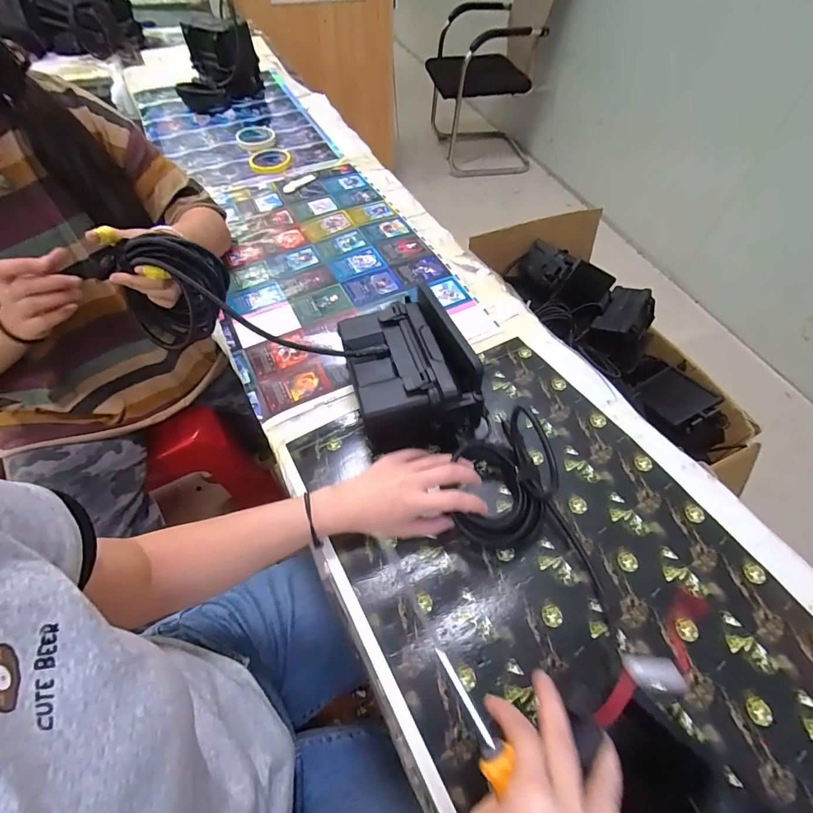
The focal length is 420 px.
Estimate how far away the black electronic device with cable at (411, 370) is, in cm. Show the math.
Edges: (405, 297), (447, 453)
Actual size: about 19.9 cm
Apparent size = sqrt((447 - 405)^2 + (453 - 297)^2) = 162 px
Distance = focal length * actual size / apparent size = 420 * 19.9 / 162 = 51.6 cm
